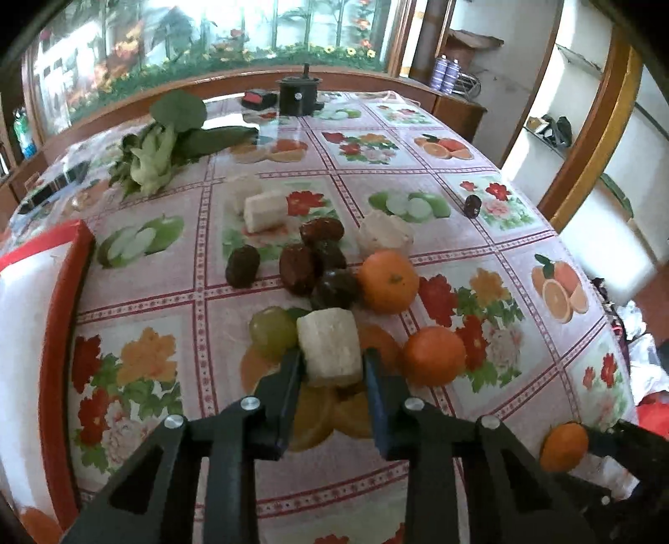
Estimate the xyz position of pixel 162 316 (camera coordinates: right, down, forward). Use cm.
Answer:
(-10.1, 1.7, 13.0)

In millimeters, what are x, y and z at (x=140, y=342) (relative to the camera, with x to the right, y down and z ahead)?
(-112, 32, 119)

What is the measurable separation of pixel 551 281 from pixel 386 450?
237mm

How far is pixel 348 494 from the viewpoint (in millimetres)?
93

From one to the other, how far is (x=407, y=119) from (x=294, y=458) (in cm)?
46.6

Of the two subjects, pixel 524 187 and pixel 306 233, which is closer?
pixel 306 233

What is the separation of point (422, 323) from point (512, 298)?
9.3 cm

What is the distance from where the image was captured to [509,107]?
86.2 centimetres

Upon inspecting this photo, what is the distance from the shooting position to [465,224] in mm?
215

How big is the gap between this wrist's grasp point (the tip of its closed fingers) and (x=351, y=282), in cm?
3.9

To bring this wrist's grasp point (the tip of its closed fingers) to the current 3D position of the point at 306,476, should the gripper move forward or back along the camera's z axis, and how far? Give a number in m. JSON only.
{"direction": "back", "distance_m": 0.034}

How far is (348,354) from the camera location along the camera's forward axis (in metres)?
0.11

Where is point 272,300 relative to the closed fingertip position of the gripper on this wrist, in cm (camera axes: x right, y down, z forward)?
(-3.4, -2.8, 1.7)

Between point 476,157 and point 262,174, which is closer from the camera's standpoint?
point 262,174

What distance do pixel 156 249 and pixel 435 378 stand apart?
200 mm

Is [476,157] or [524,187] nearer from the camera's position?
[476,157]

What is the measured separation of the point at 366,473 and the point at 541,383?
0.14 meters

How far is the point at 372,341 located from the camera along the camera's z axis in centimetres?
14.2

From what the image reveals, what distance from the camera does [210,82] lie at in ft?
2.31

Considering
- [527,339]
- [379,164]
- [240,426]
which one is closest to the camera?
[240,426]

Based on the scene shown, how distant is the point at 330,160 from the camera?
24.9 cm

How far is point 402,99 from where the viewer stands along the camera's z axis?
0.41 metres

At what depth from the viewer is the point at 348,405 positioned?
4.72 inches

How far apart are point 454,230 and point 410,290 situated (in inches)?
4.35

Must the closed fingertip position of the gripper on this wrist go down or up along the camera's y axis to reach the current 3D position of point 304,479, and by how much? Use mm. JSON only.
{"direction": "down", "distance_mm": 55}

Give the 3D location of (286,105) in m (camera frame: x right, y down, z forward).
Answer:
(-0.068, -0.280, 0.318)

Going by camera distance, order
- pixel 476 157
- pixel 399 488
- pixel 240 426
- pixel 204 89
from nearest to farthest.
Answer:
pixel 240 426, pixel 399 488, pixel 476 157, pixel 204 89
